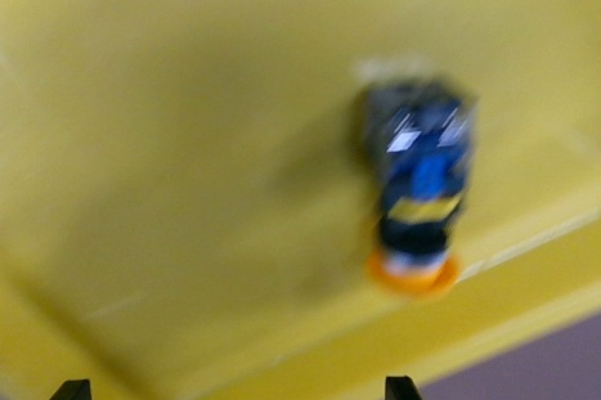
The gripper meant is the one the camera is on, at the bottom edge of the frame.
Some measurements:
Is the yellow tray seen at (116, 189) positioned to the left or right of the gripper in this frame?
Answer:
Relative to the end effector, the yellow tray seen at (116, 189) falls on the left.
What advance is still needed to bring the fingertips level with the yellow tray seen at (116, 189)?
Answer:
The forward offset of the yellow tray seen at (116, 189) from the gripper's fingertips along the gripper's axis is 0.051 meters.
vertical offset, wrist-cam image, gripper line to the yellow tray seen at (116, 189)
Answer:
According to the wrist camera, the yellow tray seen at (116, 189) sits relative to the claw's center line at 0.061 meters up.
